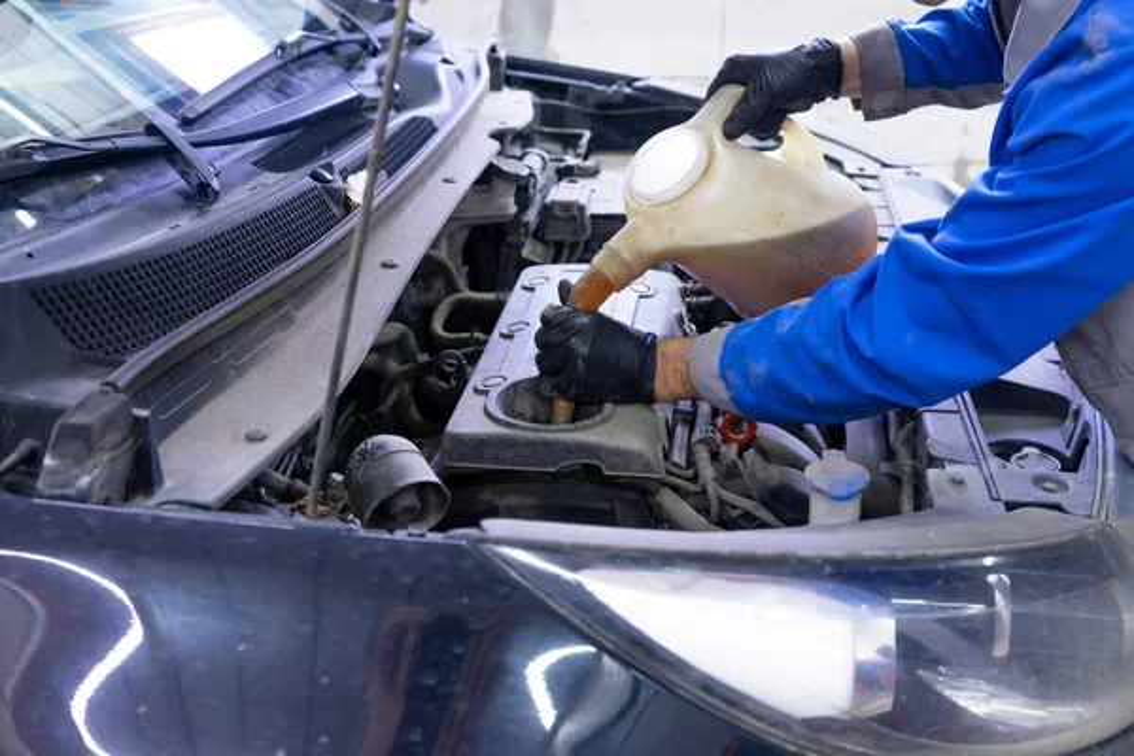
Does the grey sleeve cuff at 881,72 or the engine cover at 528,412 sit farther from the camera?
grey sleeve cuff
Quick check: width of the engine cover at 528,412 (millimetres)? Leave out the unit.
287
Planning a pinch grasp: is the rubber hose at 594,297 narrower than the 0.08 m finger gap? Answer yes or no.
Yes
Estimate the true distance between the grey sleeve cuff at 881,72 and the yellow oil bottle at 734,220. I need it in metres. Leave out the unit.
0.362
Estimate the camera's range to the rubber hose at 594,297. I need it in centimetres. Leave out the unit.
178.8
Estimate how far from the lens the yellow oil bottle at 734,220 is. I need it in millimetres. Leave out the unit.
1802
